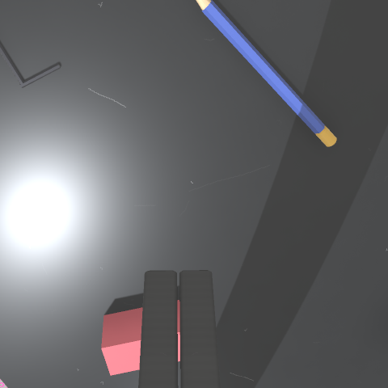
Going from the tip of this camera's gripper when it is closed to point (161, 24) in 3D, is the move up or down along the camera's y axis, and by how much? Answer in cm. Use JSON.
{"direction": "up", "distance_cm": 12.6}

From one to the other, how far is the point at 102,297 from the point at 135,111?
0.151 meters

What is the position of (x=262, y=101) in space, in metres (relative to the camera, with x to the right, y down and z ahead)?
(0.045, -0.062, 0.289)

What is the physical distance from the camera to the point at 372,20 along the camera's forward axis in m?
0.278

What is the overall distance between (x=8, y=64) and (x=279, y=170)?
0.630 feet

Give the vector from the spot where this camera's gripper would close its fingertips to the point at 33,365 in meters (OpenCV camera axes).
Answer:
(-0.131, 0.121, 0.243)

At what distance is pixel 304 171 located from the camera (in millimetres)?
316

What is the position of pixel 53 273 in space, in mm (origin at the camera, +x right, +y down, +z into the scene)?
(-107, 60, 322)

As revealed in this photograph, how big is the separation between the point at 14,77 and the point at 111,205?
10.5 cm

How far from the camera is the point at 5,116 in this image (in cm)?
26.9

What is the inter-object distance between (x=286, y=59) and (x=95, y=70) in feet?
0.399

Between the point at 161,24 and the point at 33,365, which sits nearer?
the point at 161,24

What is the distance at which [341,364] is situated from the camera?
0.404m

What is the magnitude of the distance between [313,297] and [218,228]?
0.109m

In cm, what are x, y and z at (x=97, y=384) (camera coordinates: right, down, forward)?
(-8.4, 16.8, 37.5)

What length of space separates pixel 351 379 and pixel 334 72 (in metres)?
0.290

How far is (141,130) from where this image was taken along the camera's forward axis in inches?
11.25

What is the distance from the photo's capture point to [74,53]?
0.853ft

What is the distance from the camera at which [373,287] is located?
37.0 cm

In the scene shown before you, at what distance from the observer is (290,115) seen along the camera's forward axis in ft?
0.971

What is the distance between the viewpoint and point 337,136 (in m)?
0.307
